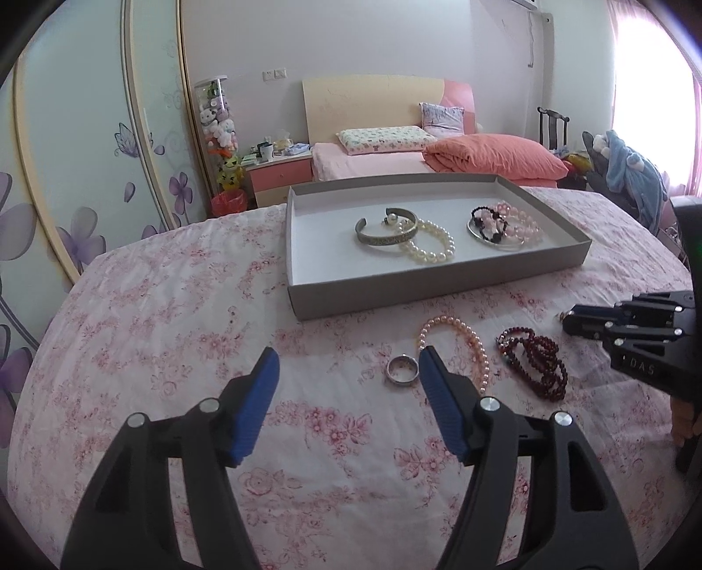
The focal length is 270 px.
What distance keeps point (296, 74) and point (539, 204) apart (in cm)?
206.8

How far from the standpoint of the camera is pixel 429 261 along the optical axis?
24.5 cm

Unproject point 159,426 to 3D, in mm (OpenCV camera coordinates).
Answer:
(-62, 46, 62)

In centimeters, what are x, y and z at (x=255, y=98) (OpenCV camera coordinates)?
(-72.3, -143.4, 160.0)

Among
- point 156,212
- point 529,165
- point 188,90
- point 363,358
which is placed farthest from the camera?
point 188,90

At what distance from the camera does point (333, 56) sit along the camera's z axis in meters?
1.508

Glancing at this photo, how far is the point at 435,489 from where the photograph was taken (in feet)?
0.346

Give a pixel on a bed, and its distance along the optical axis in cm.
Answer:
(364,165), 143.7 cm

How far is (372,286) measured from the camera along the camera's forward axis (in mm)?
189

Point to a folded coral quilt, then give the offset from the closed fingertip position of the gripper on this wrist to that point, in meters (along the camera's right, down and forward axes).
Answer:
[496,154], offset (0.681, -0.650, 0.882)

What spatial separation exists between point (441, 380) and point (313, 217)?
0.278 m

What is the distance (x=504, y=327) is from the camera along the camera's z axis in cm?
18.3

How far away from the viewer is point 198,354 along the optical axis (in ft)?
0.590

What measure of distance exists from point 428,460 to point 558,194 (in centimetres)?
54.8

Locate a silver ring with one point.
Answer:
(402, 369)

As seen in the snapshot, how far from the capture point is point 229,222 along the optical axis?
1.143ft

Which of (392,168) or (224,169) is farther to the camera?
(224,169)

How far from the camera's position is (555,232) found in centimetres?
26.8

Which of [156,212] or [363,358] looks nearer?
[363,358]

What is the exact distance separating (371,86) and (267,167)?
1044 millimetres
